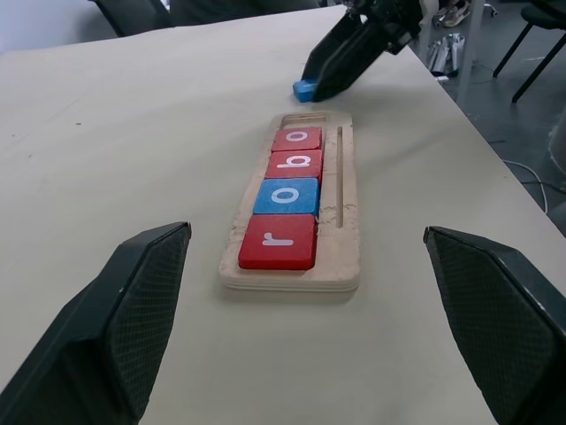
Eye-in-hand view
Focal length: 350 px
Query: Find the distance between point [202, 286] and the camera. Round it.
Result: ~15 cm
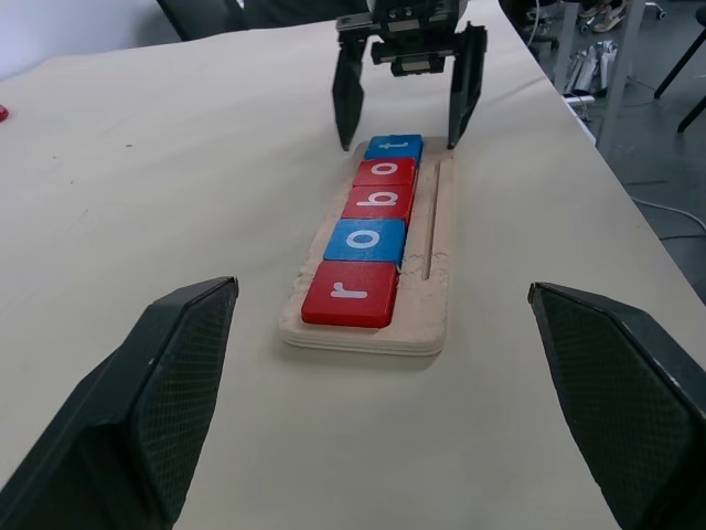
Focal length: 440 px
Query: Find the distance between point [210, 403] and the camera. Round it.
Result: ~8 cm
